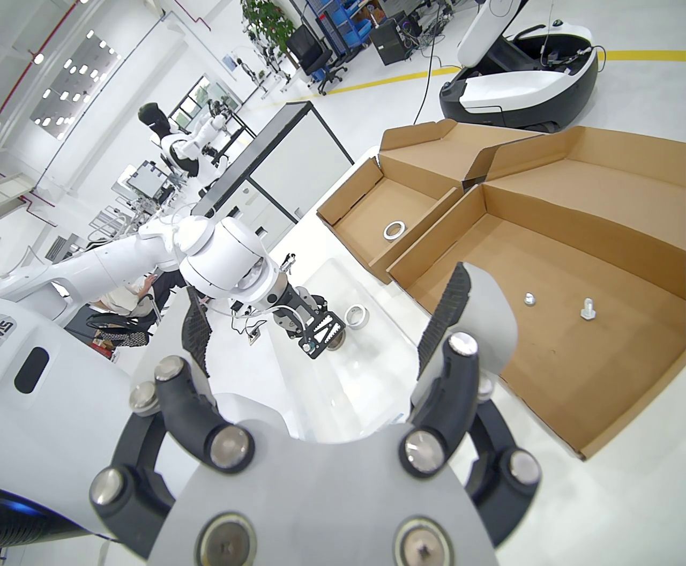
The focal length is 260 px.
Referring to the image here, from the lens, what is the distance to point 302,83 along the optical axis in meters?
4.281

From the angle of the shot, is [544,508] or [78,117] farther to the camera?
[78,117]

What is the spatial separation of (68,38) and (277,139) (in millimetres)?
6345

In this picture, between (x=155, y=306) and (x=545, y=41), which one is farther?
(x=155, y=306)

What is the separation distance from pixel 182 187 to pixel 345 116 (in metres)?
2.849

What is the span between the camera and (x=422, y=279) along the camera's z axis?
0.463 metres

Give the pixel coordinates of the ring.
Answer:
(356, 315)

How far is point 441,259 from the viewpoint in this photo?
45.9cm

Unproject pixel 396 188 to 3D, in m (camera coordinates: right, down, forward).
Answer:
(0.169, -0.220, 0.653)

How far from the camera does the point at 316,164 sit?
3.313ft

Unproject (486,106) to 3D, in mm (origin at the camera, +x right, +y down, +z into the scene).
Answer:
(797, -859, 1236)

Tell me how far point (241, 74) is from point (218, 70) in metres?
0.476

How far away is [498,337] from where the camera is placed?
7.5 centimetres

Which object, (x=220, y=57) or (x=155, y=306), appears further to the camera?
(x=220, y=57)

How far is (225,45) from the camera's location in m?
4.619

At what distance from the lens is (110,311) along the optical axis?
7.170 ft

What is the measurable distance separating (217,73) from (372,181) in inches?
235.55

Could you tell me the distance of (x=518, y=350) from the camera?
31.7cm
